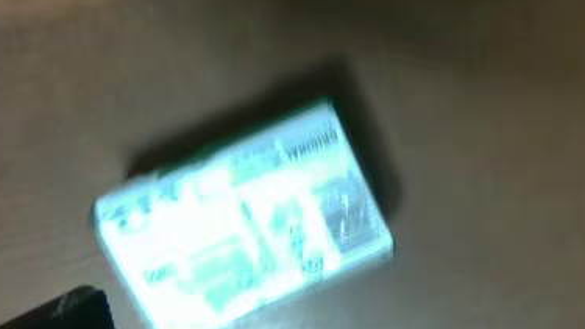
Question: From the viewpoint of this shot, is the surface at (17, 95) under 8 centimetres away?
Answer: no

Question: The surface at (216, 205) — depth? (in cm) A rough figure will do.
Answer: 17

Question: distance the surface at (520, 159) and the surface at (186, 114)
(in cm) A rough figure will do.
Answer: 13

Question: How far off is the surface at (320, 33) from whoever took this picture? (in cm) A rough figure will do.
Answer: 18

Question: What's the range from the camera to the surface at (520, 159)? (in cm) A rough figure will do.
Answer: 18

